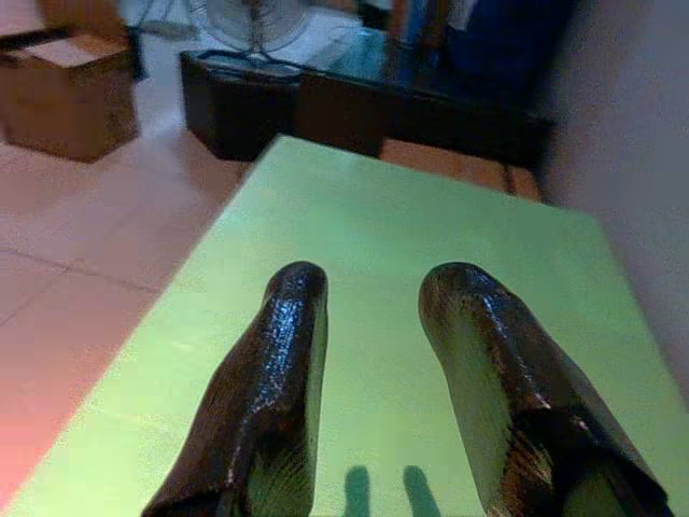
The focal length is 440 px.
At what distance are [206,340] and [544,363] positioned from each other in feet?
0.966

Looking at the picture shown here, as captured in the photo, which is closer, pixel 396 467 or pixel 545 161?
pixel 396 467

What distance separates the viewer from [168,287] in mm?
357

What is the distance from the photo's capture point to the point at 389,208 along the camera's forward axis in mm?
503

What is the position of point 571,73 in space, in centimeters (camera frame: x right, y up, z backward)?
(43.0, 34.6, -82.6)

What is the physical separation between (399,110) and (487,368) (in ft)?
2.814

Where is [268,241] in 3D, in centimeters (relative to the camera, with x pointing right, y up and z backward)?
(-7.4, 1.3, -42.0)

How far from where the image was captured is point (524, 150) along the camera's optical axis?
0.860m

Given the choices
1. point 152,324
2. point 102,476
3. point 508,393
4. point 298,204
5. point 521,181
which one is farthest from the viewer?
point 521,181

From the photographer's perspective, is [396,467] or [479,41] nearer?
[396,467]

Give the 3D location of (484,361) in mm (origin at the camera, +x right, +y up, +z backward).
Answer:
(22, -17, -70)

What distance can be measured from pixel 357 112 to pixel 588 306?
2.020 ft

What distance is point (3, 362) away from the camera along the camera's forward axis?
0.855 meters

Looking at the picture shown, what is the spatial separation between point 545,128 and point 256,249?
26.59 inches

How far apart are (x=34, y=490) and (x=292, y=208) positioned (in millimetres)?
314

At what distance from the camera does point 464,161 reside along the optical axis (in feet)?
2.808

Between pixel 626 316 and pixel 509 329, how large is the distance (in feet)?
1.398

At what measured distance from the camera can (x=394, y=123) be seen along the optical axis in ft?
2.897

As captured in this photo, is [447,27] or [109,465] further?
[447,27]

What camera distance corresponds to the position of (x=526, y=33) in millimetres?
910

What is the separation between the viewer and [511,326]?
0.070 meters

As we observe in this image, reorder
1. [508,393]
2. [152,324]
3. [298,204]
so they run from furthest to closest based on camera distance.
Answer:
1. [298,204]
2. [152,324]
3. [508,393]

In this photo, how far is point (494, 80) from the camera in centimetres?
95.4
